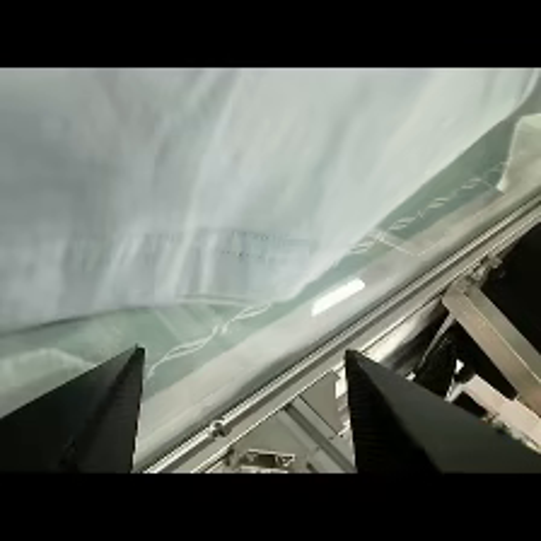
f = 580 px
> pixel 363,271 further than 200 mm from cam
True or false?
true
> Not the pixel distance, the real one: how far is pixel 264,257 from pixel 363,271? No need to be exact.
103 mm
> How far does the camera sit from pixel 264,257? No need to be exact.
221 mm
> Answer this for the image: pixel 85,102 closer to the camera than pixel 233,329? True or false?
true
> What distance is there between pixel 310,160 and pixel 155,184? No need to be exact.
67 mm
